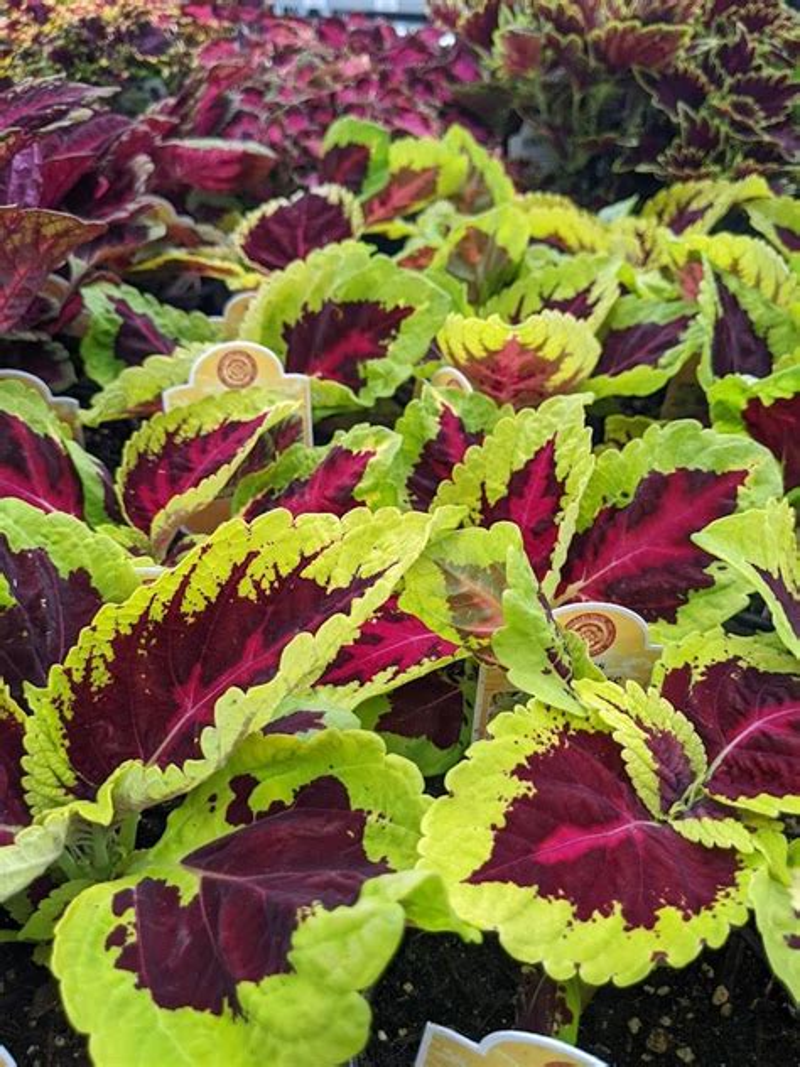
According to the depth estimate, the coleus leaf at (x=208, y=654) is 472 millimetres from the camera.
